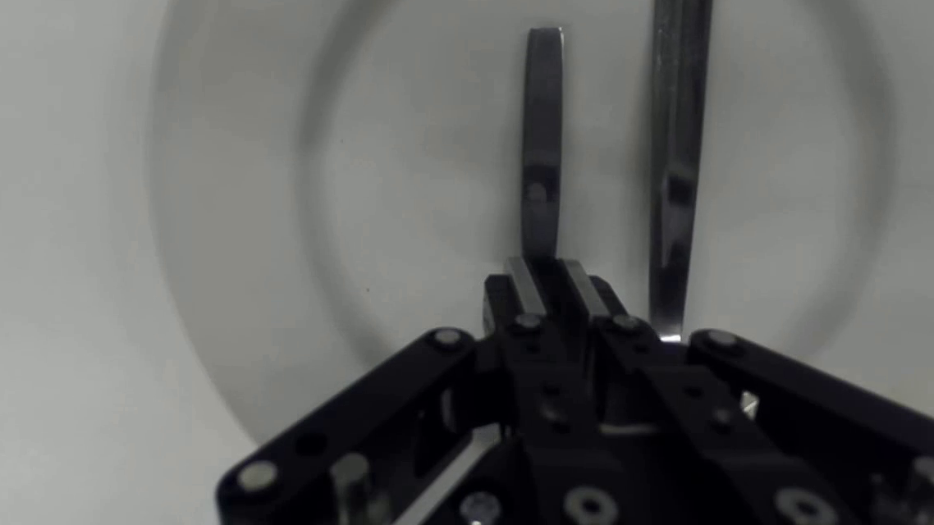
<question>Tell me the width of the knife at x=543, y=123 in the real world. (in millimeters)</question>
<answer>Around 12 mm, I'd say.</answer>
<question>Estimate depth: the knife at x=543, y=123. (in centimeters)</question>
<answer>Its depth is about 17.1 cm.</answer>
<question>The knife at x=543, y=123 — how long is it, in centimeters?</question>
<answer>Around 7.0 cm long.</answer>
